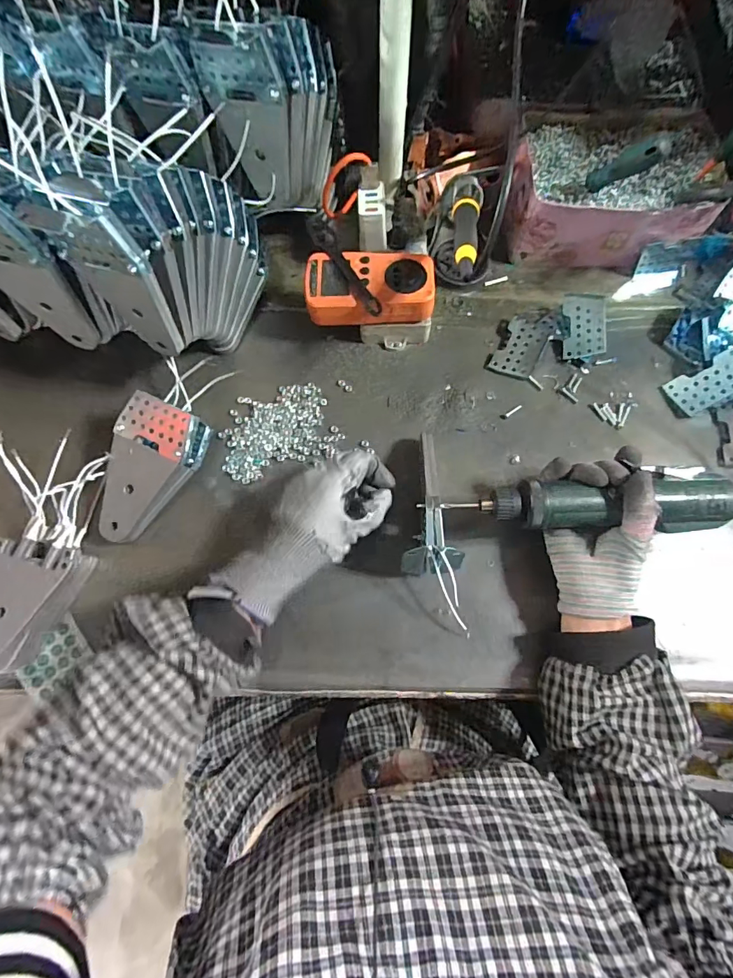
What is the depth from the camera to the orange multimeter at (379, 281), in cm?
43.9
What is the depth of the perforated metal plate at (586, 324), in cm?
48.2
